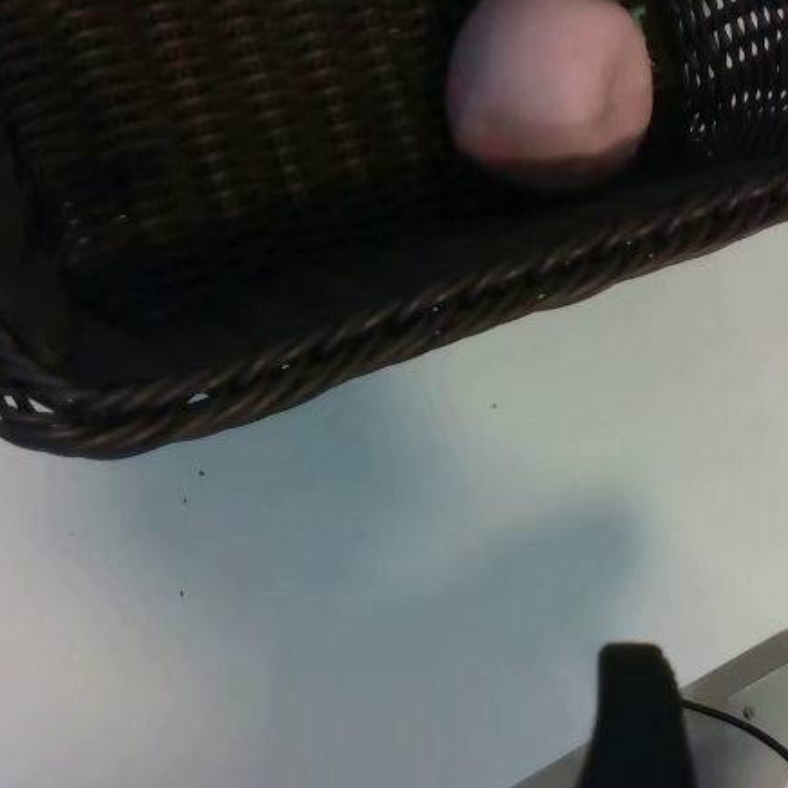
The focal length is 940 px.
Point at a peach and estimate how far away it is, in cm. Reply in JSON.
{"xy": [550, 76], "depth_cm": 30.0}
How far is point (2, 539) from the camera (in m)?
0.290
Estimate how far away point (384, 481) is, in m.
0.336
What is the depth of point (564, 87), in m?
0.302
